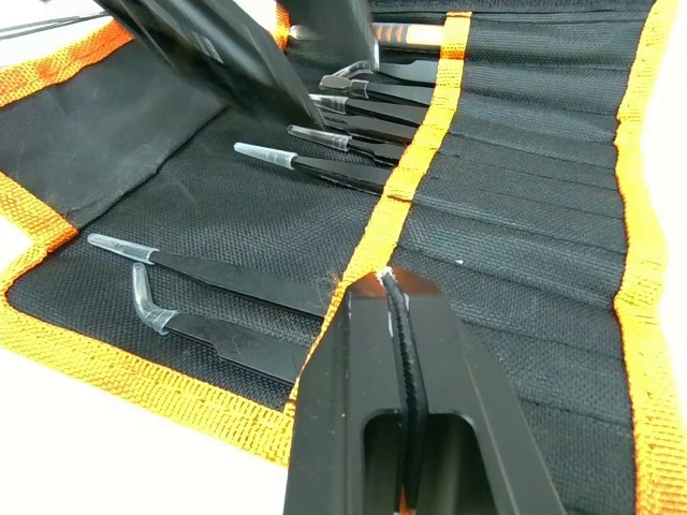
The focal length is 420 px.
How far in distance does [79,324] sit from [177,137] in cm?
8.5

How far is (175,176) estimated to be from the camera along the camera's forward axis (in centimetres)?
15.0

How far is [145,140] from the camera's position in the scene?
161mm

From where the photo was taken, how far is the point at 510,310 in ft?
0.345

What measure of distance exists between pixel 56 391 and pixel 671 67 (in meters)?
0.228

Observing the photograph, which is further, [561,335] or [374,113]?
[374,113]

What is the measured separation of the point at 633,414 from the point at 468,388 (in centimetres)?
5.1

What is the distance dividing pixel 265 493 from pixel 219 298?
0.051 metres

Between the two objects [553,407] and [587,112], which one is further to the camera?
[587,112]

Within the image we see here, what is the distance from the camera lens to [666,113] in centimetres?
15.1

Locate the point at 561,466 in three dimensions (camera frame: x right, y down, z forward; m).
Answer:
(0.043, 0.041, 0.081)

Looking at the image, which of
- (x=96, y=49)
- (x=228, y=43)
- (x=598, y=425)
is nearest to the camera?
(x=598, y=425)

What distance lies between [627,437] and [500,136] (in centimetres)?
10.8

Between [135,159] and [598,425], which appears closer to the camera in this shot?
[598,425]

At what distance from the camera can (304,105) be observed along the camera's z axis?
0.124 m

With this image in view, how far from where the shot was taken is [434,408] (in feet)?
0.187

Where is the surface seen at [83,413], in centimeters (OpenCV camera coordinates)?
(-5.9, 3.6, 9.4)

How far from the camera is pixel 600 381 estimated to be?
0.091 meters

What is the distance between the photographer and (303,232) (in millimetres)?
129

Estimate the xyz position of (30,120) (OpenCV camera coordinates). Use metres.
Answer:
(-0.113, -0.049, 0.150)

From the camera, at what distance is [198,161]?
0.156 m

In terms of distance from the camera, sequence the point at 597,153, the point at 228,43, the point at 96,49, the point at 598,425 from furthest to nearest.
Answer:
1. the point at 96,49
2. the point at 597,153
3. the point at 228,43
4. the point at 598,425

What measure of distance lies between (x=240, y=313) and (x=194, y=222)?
38mm
